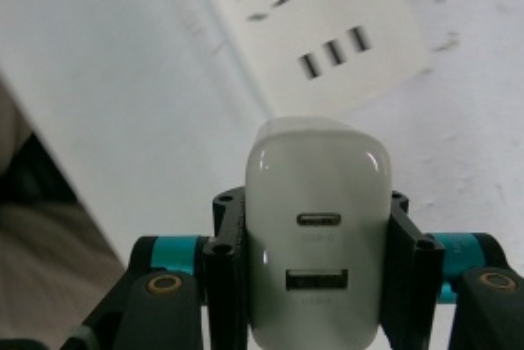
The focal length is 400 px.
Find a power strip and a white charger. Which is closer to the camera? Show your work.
Power strip: pixel (328, 50), depth ≈ 20.3 cm
White charger: pixel (319, 165), depth ≈ 8.9 cm
Depths: 8.9 < 20.3
Answer: white charger
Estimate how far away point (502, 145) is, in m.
0.241
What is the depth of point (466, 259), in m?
0.088
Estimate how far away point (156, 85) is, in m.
0.236
